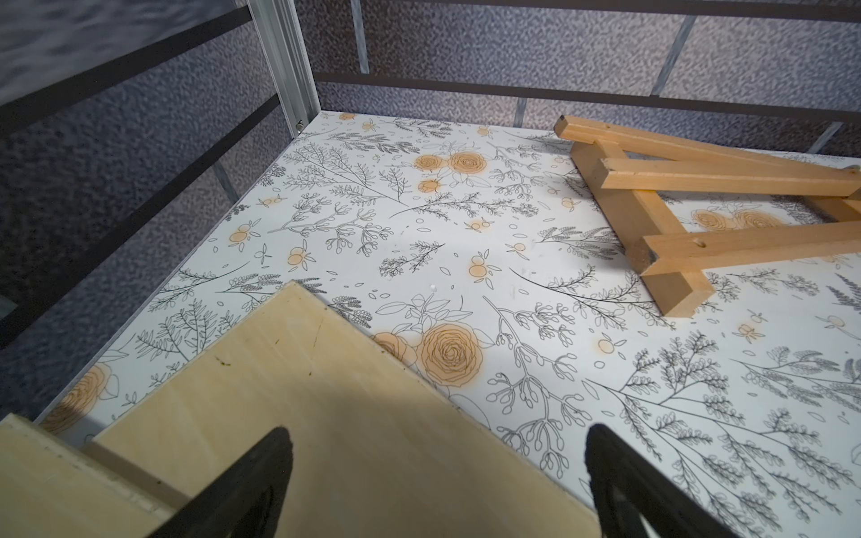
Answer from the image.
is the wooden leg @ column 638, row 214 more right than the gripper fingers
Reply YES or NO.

YES.

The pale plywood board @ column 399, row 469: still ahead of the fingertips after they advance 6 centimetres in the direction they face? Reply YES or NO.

NO.

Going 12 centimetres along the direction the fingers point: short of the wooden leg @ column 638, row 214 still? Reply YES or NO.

YES.

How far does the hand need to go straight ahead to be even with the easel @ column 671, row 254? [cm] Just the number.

9.8

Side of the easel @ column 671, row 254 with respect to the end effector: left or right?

right

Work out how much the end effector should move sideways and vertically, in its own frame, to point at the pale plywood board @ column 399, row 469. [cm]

1.7 left, 5.4 down

